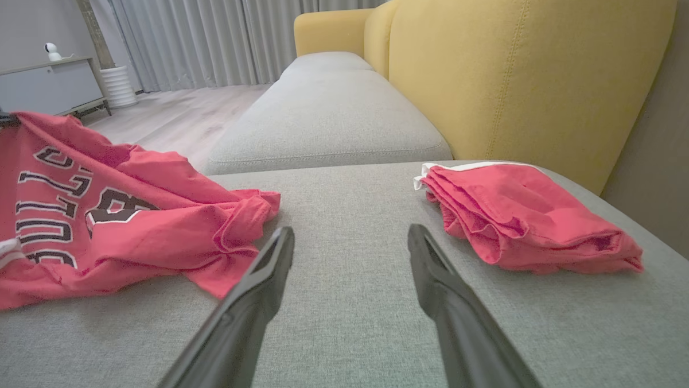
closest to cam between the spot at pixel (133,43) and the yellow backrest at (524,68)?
The yellow backrest at (524,68)

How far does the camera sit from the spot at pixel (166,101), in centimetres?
About 294.4 centimetres

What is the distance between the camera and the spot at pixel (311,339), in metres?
About 0.184 metres

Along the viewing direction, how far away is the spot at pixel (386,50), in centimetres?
About 153.0 centimetres

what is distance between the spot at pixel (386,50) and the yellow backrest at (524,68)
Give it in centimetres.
About 119.6 centimetres

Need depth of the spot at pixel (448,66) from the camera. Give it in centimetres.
About 68.2 centimetres

